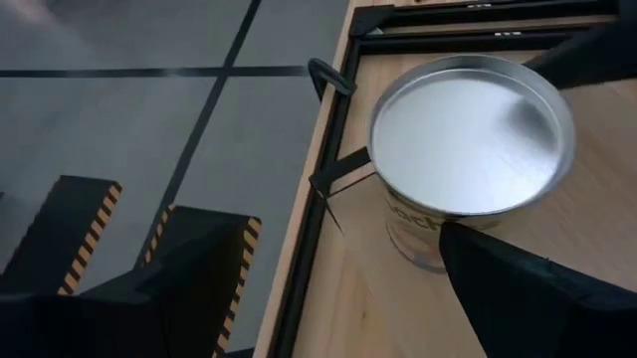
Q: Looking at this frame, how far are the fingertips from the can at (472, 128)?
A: 5.6 cm
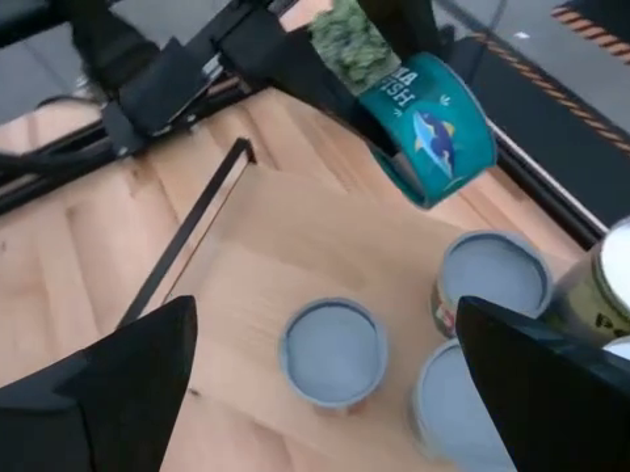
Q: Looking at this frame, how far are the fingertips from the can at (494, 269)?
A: 19.4 cm
